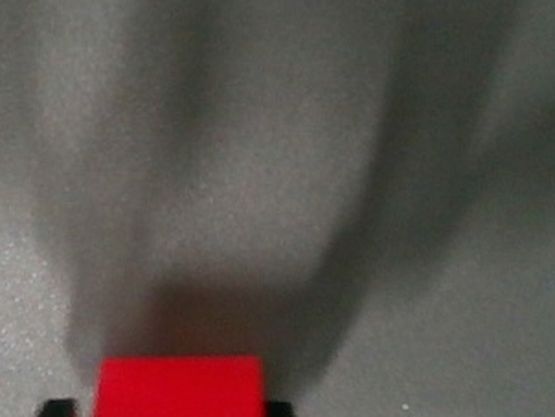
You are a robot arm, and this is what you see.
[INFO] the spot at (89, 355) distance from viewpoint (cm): 15.5
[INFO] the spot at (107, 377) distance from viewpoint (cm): 15.2
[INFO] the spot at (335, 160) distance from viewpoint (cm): 13.1
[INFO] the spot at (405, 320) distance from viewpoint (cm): 15.4
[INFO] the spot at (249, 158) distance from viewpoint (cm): 13.0
